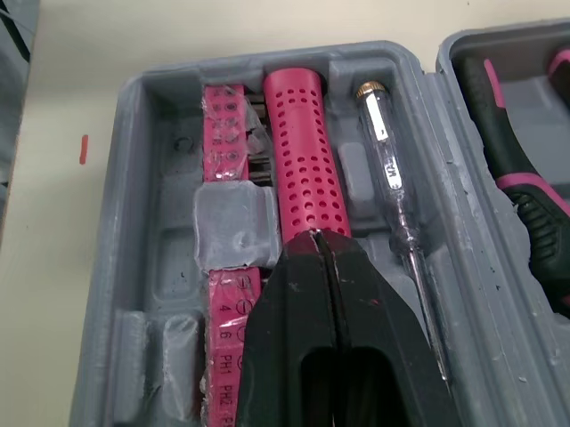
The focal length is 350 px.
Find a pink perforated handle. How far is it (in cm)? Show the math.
Pixel: (307, 151)
Opposite edges: (275, 158), (331, 151)
Size in the image = √((331 - 275)² + (158 - 151)²) = 56 px
Physical size ≈ 2.0 cm
Depth = focal length · physical size / size in the image = 350 · 2.0 / 56 = 12.5 cm
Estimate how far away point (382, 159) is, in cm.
12.7
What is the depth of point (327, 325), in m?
0.060
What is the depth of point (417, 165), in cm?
12.1
